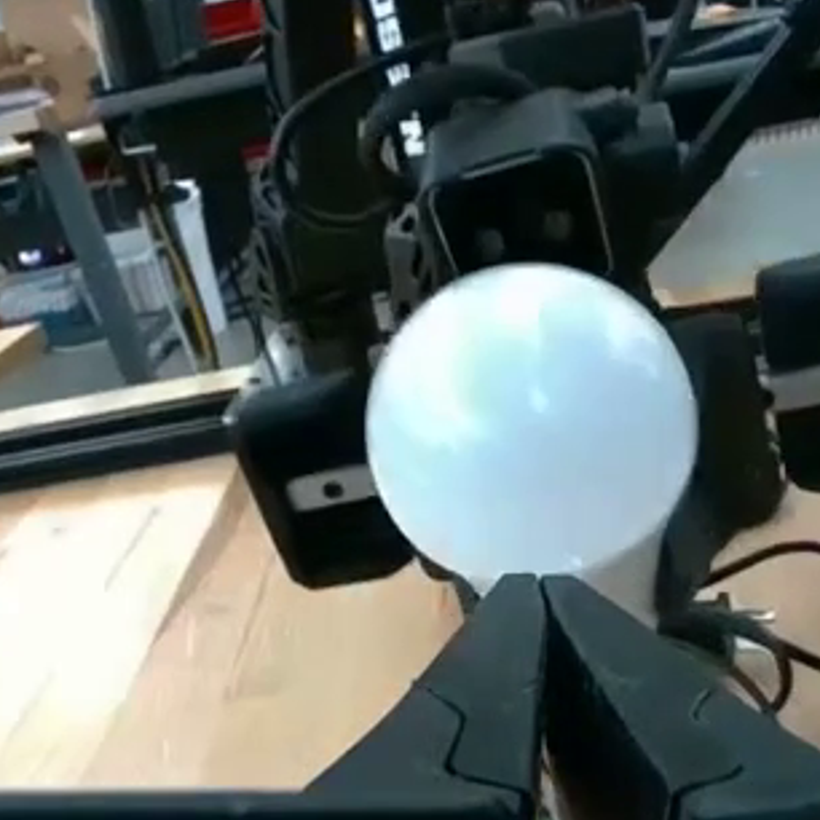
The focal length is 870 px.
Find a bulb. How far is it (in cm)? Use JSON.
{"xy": [534, 403], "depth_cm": 13.4}
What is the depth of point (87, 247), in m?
2.25
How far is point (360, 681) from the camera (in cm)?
35.0
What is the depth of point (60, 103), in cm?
215.3
